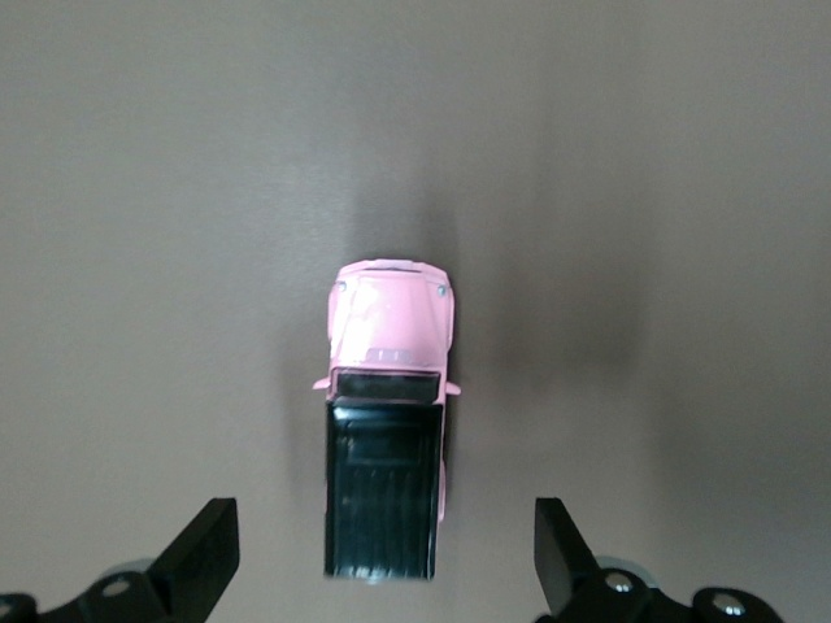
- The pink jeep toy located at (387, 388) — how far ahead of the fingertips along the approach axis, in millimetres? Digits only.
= 24
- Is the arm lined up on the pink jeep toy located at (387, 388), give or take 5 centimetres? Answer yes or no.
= yes
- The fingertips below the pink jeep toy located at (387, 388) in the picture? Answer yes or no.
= yes
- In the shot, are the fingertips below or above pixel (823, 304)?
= below
